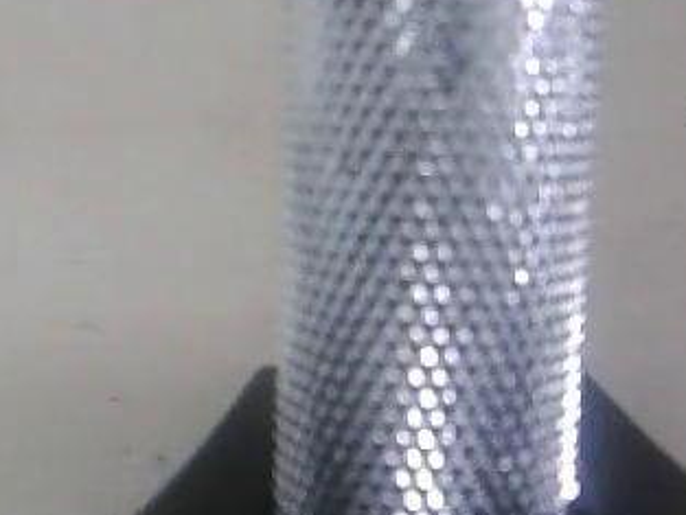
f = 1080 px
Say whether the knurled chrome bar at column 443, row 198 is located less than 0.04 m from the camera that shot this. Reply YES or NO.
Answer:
NO
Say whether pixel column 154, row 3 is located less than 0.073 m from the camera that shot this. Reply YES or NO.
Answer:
NO
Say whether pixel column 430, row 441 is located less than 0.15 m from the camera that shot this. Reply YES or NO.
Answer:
YES
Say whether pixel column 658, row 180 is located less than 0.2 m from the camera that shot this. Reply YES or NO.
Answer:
YES
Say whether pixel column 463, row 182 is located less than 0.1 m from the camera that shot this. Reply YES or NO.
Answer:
YES
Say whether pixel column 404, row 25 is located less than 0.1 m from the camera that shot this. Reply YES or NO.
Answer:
YES
